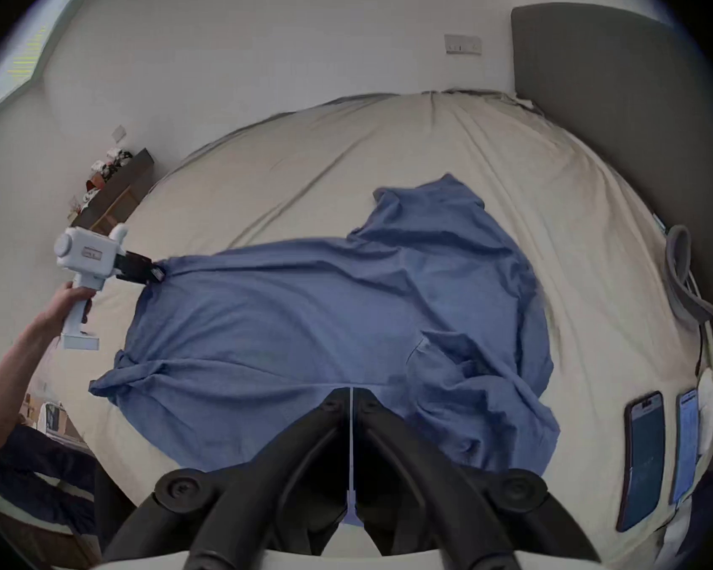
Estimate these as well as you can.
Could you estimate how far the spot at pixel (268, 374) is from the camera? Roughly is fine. 239 mm.
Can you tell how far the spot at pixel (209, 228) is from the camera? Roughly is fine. About 455 mm.
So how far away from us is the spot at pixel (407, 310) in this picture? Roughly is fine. Depth: 252 mm.
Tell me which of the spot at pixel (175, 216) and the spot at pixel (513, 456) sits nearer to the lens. The nearer one is the spot at pixel (513, 456).
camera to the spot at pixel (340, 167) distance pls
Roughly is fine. The camera is 475 mm from the spot at pixel (340, 167).
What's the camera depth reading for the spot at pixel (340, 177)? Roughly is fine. It's roughly 447 mm from the lens.
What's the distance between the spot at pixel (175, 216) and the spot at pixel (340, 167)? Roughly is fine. About 518 mm.
